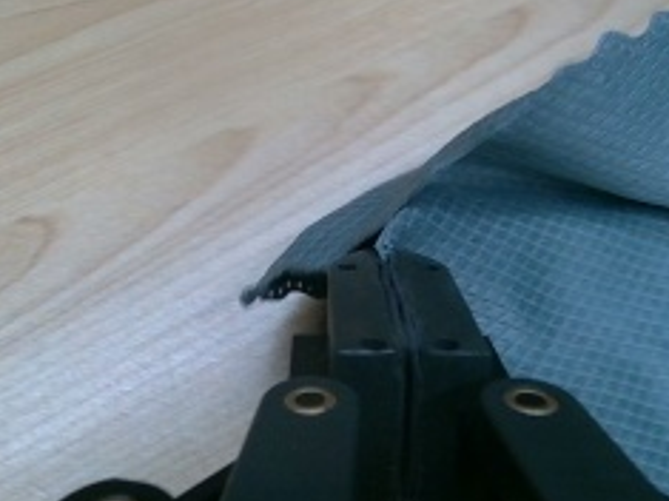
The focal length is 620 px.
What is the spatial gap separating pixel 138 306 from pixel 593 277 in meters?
0.092

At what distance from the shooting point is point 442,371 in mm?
78

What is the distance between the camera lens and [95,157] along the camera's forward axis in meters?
0.146

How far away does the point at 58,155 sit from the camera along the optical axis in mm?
146

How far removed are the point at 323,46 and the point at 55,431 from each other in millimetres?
113

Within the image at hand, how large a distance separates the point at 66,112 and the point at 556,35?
0.130 meters

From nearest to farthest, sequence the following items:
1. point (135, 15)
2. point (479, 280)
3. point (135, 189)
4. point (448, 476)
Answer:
point (448, 476) < point (479, 280) < point (135, 189) < point (135, 15)

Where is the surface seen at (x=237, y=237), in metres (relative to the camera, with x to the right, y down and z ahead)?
(-0.022, -0.003, 0.138)

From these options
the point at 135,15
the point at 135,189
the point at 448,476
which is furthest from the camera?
the point at 135,15

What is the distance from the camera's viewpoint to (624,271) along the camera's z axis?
0.120m

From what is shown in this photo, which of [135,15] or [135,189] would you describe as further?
[135,15]

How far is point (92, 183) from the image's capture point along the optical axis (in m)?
0.143

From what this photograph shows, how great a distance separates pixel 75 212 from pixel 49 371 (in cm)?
3.7

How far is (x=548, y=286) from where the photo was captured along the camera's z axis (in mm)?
118

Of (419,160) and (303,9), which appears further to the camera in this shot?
(303,9)

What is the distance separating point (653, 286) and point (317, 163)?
7.6 cm

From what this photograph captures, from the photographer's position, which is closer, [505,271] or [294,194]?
[505,271]

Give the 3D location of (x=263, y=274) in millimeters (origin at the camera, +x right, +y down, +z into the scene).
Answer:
(-15, 5, 134)

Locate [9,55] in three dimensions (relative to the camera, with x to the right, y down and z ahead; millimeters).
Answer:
(-84, -50, 159)

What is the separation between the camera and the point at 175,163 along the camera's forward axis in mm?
146

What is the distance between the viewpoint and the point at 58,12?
166 mm

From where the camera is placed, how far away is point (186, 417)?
12.0 centimetres

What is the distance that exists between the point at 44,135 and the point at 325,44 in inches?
2.94
